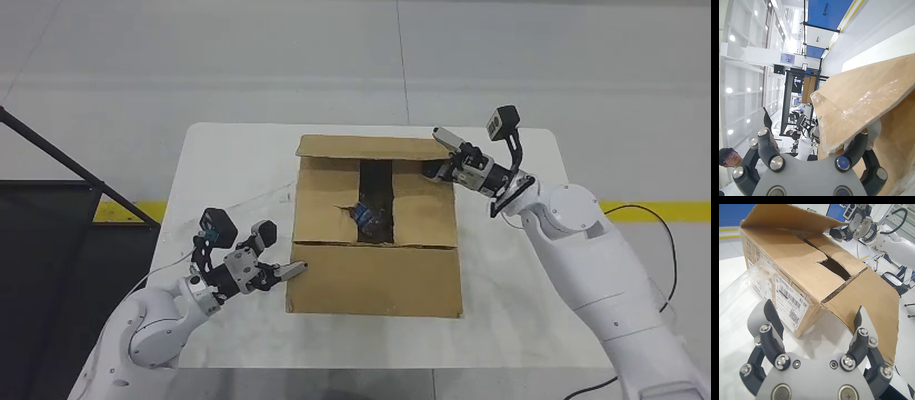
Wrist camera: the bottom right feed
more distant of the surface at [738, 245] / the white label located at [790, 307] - The surface at [738, 245].
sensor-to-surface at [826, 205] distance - 2.3 metres.
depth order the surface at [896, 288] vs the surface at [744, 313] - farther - The surface at [896, 288].
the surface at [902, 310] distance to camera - 2.0 metres.
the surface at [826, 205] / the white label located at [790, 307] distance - 3.5 metres.
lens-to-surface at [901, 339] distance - 1.4 metres.
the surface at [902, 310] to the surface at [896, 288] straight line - 0.5 metres.
